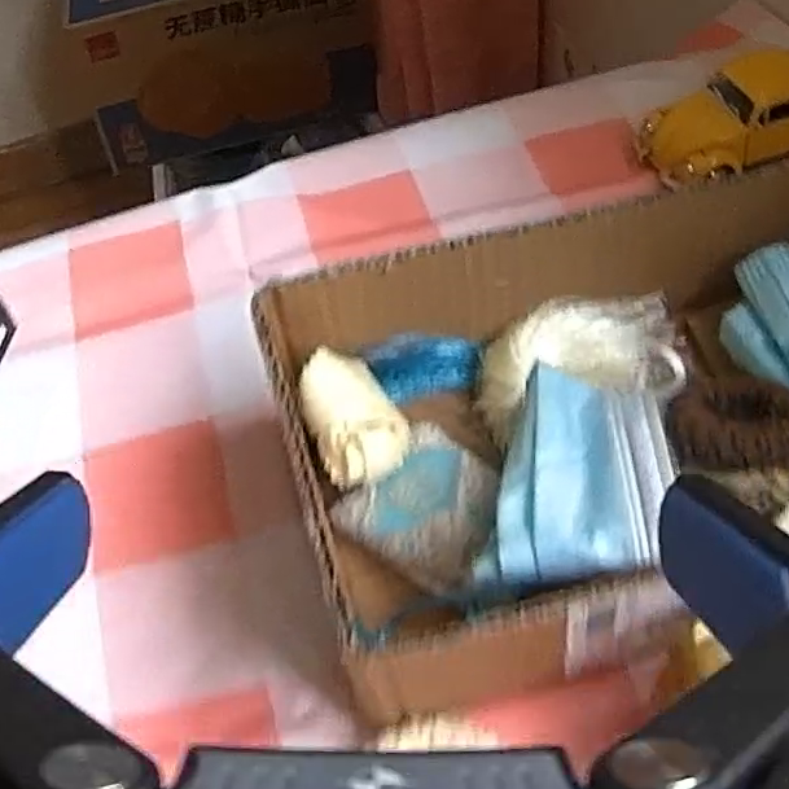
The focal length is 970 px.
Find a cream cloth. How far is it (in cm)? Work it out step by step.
Location: (354, 416)
Edges: (328, 348), (378, 477)
Apparent size = sqrt((378 - 328)^2 + (477 - 348)^2) = 138 px
True size ≈ 4.7 cm
Distance = focal length * true size / apparent size = 970 * 4.7 / 138 = 33.0 cm
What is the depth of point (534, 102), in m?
0.49
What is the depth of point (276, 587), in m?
0.32
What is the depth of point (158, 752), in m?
0.28
